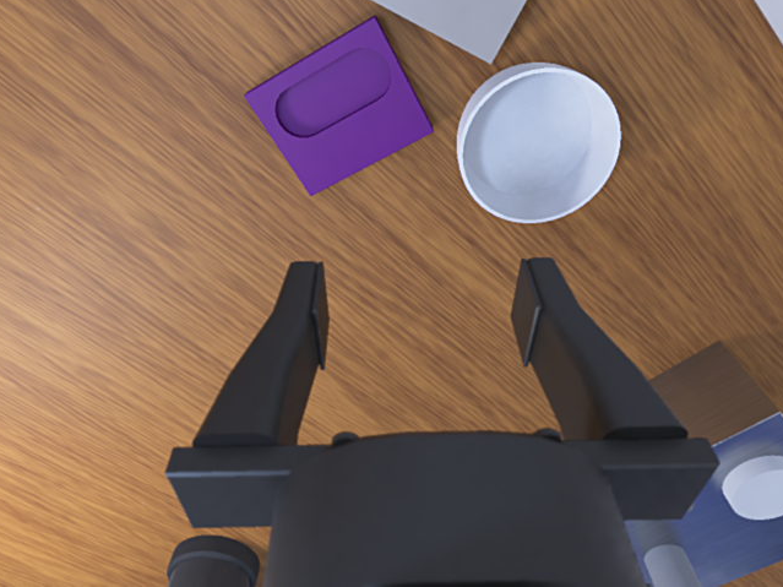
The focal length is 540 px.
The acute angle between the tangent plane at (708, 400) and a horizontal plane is 90 degrees.
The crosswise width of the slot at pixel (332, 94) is 3.1 centimetres.
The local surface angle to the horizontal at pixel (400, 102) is 0 degrees.
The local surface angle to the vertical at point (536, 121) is 90 degrees.
